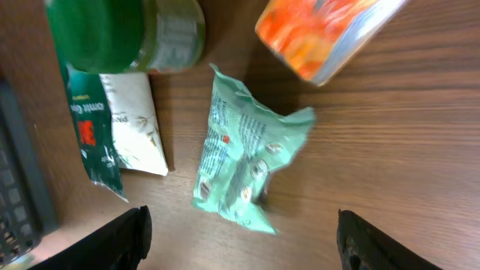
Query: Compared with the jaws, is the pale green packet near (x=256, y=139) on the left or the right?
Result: Right
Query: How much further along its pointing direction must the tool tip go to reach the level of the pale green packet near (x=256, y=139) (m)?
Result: 0.057 meters
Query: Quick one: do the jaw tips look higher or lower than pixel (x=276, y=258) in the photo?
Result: Higher
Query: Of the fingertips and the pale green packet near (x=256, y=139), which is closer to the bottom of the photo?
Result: The fingertips
